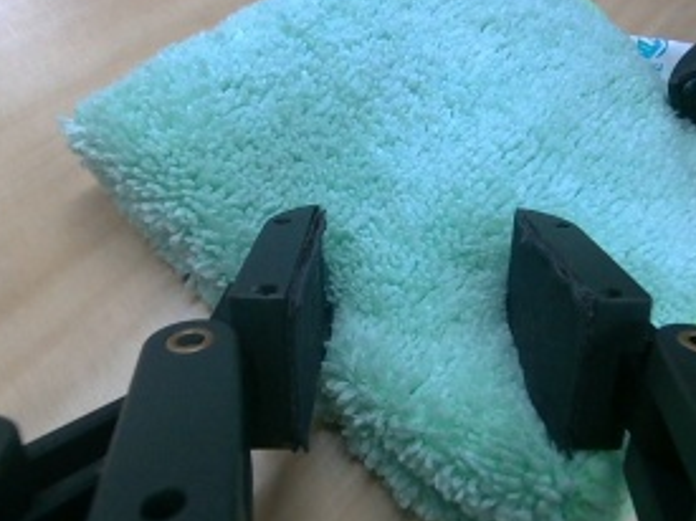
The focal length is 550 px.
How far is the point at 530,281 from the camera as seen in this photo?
86mm

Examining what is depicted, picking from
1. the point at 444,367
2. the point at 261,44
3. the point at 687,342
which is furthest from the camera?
the point at 261,44

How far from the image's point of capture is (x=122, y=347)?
106 mm

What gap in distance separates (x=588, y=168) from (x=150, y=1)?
0.405 ft

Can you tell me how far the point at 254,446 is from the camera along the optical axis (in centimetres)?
7.6

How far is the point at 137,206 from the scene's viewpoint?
102mm

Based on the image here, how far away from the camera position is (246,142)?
10.5cm

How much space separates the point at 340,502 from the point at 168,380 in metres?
0.05

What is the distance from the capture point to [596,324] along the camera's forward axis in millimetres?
69

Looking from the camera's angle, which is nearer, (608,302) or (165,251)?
(608,302)

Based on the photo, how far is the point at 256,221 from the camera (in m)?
0.10

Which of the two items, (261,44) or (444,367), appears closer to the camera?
(444,367)

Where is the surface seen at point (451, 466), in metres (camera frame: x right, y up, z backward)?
(0.016, -0.031, -0.081)

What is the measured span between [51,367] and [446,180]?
8.2cm

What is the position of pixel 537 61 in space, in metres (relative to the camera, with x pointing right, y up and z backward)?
(0.045, 0.047, -0.127)

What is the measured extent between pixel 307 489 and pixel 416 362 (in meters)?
0.03

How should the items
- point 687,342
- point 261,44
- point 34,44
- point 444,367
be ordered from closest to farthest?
point 687,342 → point 444,367 → point 261,44 → point 34,44

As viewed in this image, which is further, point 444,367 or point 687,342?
point 444,367

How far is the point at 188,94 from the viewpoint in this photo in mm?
106

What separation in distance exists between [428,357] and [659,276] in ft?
0.16

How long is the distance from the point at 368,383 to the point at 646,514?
42mm

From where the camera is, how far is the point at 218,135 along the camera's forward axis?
0.10 meters

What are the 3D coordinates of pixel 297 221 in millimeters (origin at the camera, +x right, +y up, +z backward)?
(-8, 7, -93)
